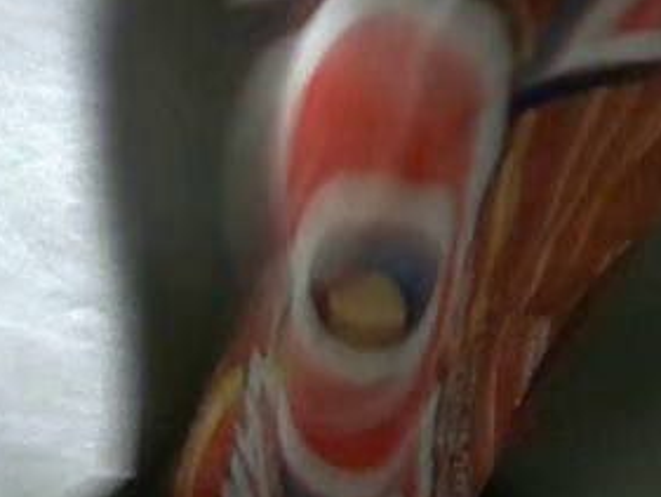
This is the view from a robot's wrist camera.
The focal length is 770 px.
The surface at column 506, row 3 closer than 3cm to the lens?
no
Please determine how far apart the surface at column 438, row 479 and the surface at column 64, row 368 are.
about 4.2cm
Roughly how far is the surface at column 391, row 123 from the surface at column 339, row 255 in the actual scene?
about 1.3cm
